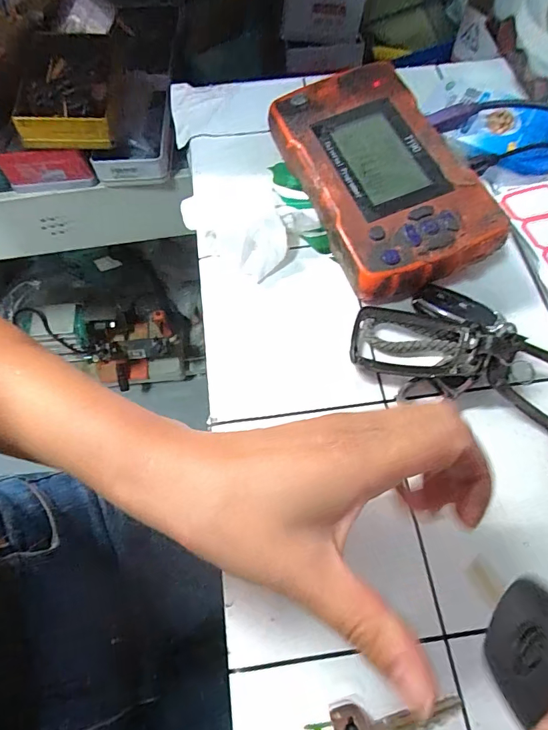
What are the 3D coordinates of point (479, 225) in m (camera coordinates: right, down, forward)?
(0.122, -0.083, 0.251)

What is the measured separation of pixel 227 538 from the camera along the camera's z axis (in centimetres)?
14.6

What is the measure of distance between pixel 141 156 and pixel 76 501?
0.380 meters

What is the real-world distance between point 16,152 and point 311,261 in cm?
38.8

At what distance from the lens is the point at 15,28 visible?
0.543m

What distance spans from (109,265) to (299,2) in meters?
0.599

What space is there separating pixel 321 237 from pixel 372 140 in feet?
0.227

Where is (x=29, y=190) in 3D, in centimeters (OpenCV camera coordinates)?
(-29.3, -20.9, 50.5)

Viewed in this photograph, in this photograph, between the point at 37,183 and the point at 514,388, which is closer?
the point at 514,388

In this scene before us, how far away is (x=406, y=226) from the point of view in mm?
256

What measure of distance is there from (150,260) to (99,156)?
0.388 m

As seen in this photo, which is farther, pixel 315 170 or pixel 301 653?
pixel 315 170

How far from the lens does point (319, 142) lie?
28.8cm

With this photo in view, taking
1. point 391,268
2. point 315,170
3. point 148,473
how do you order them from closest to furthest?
point 148,473 < point 391,268 < point 315,170

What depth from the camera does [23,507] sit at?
32.9 cm

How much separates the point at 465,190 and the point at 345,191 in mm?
74

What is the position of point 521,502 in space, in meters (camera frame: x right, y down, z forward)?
(0.132, 0.074, 0.227)

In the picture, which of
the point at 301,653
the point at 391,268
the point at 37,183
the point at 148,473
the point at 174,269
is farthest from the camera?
the point at 174,269

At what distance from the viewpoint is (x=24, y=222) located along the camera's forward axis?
0.541 meters

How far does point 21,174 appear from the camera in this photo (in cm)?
48.8

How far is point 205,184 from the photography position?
12.65 inches

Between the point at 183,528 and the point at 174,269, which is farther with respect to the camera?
the point at 174,269

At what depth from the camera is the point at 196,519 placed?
150mm
